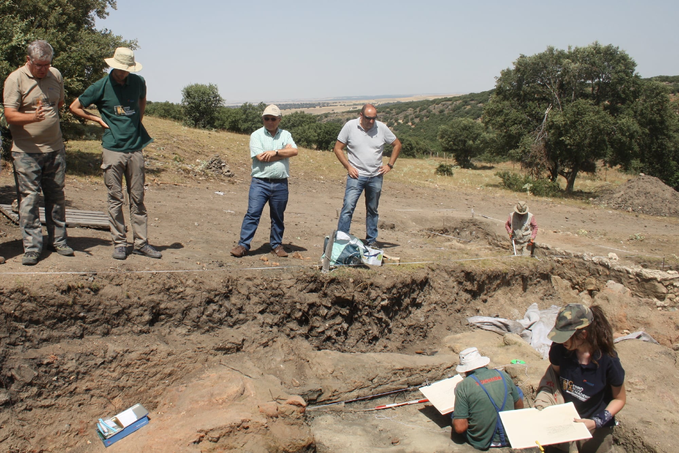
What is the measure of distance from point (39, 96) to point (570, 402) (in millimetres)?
5270

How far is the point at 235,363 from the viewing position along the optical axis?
4887mm

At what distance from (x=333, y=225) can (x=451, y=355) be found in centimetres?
400

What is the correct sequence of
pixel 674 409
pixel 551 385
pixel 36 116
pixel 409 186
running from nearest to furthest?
1. pixel 551 385
2. pixel 36 116
3. pixel 674 409
4. pixel 409 186

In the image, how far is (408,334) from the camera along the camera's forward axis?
661 centimetres

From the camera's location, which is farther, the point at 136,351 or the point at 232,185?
the point at 232,185

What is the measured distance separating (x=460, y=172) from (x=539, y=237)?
15033mm

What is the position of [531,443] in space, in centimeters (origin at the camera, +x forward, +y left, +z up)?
(320, -133, -151)

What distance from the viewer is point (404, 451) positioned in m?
4.25

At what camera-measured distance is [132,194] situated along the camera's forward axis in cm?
500

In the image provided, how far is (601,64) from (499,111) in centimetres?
417

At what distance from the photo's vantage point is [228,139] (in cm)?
2027

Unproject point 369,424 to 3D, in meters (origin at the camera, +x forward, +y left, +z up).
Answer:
(4.95, -0.32, -2.12)

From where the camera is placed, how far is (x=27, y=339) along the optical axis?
4129mm

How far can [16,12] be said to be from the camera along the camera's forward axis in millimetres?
10711

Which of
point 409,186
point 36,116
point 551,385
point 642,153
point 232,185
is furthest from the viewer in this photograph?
point 642,153

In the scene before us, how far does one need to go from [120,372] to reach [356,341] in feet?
9.38

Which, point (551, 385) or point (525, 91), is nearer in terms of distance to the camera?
point (551, 385)

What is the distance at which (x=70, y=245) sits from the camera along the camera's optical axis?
5.26 m

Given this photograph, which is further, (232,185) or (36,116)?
(232,185)

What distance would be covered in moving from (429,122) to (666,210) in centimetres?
5880

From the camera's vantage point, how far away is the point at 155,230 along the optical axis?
688 cm

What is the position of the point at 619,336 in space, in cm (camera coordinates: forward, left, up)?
(727, -442, -173)
